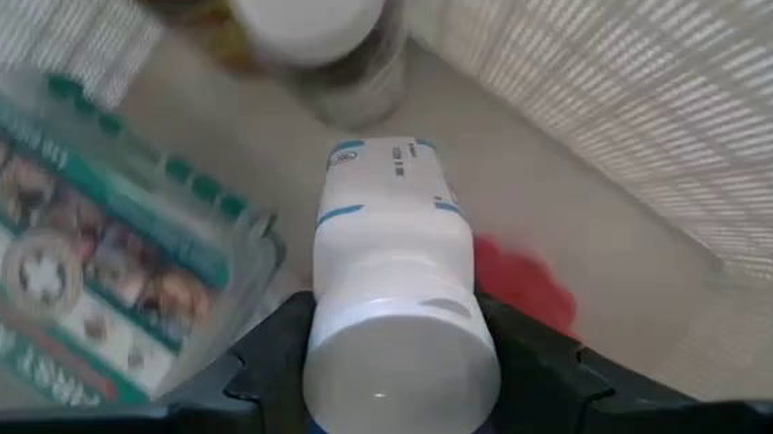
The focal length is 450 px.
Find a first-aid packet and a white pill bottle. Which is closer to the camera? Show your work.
First-aid packet: at (72, 260), depth ≈ 18.0 cm
White pill bottle: at (392, 315), depth ≈ 7.8 cm
Compare the depths: 7.8 < 18.0
Closer: white pill bottle
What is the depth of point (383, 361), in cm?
8.1
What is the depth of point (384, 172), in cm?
11.9
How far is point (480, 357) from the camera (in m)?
0.080
